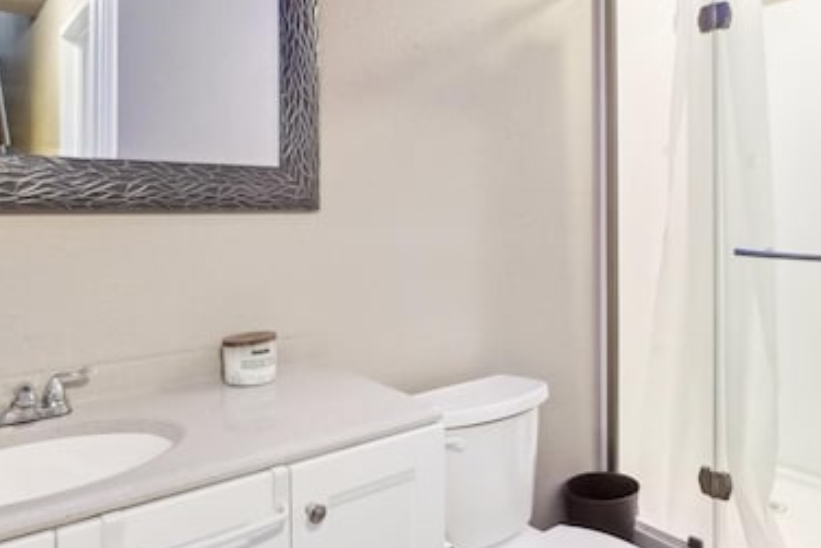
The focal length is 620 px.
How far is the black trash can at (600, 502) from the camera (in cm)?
202.7
